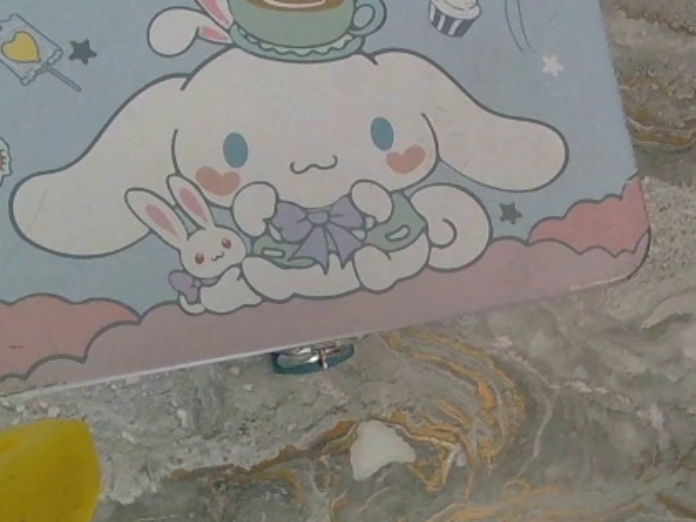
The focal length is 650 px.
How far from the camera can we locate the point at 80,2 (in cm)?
14.7

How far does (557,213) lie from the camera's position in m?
0.163

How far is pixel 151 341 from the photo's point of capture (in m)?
0.144

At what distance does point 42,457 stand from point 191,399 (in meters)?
0.132

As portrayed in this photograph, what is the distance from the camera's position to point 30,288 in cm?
14.1

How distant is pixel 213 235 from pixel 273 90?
0.037 meters

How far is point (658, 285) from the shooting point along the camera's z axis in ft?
0.811

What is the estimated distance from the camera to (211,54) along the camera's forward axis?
0.152 m

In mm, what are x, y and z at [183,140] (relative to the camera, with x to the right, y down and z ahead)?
(-38, -28, 149)

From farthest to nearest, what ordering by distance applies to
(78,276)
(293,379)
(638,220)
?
(293,379) → (638,220) → (78,276)

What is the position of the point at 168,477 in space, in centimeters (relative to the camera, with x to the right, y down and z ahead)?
(-5.6, 6.8, 21.2)

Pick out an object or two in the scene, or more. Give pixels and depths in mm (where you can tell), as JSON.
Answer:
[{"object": "light-blue cartoon tin", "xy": [233, 95], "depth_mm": 152}, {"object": "padlock", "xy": [309, 354]}]

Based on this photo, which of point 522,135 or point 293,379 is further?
point 293,379

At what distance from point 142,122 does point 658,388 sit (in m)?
0.205

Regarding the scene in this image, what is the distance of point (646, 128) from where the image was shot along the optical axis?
9.97 inches

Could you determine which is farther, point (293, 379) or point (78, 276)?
point (293, 379)

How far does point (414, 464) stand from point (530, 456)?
0.042 meters

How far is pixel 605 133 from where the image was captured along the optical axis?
0.547ft
